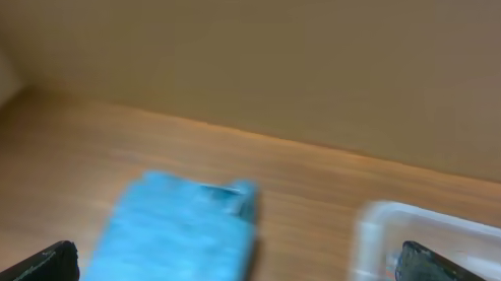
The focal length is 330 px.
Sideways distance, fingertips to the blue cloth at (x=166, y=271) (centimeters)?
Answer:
8.1 centimeters left, more or less.
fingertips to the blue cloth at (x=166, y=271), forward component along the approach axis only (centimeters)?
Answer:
The blue cloth at (x=166, y=271) is 19.1 centimeters ahead.
